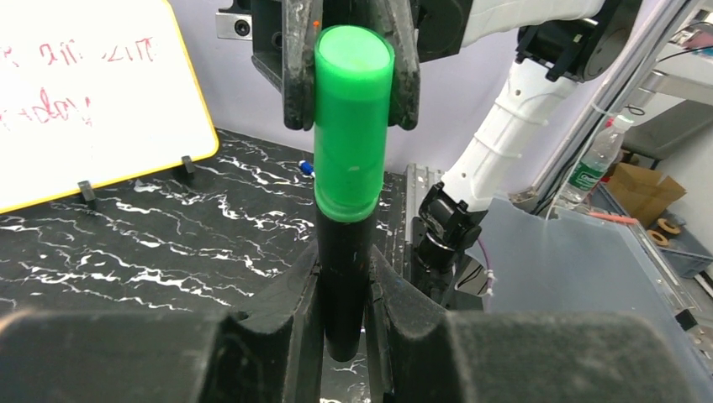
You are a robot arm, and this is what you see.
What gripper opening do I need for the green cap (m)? 0.015 m or so.
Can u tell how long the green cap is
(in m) Roughly 0.042 m at its longest.
